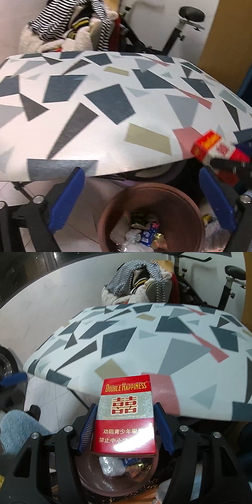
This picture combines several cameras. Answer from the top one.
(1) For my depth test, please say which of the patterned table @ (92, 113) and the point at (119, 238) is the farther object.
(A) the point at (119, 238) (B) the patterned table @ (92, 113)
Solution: A
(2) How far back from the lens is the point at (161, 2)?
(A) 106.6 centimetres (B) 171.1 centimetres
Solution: A
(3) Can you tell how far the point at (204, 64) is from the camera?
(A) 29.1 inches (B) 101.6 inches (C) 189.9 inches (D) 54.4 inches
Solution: A
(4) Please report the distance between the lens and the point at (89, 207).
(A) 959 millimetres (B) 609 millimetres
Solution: B
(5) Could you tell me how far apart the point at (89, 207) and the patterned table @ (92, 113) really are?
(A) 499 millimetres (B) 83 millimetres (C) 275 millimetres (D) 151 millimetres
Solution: A
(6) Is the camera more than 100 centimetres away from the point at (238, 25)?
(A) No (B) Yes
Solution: A
